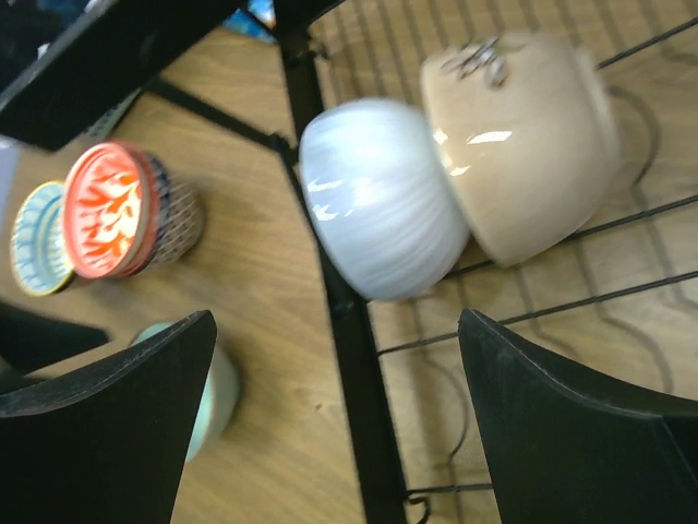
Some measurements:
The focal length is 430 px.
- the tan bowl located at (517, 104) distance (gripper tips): 11.2 cm
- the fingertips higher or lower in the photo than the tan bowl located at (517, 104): lower
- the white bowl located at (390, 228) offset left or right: 2.5 cm to the right
